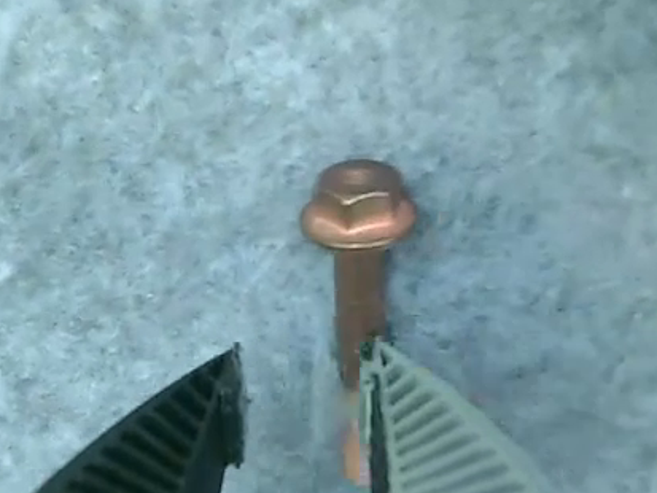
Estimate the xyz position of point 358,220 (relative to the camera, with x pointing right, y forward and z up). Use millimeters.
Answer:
(5, 125, 5)

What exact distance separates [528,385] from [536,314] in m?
0.018

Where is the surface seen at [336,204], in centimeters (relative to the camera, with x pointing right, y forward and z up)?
(0.1, 12.6, 0.7)

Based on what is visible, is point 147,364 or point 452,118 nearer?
point 452,118

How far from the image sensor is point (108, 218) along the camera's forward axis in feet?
0.448

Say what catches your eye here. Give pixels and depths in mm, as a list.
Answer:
- loose bolt (357,274): 135 mm

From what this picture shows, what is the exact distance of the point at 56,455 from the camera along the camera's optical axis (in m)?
0.162

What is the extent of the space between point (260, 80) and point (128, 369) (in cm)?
6.9

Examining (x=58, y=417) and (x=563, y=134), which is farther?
(x=58, y=417)

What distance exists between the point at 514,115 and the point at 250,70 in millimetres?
47

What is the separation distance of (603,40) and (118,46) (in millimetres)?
81

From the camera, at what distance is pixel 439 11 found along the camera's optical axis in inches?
4.75

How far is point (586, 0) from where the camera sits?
120 mm

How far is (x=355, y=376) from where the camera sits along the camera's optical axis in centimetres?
15.0

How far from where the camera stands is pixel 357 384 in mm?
151

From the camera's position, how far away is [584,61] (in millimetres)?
124

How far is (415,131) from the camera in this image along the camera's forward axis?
0.424 feet

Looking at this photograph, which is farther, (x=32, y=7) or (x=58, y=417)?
(x=58, y=417)
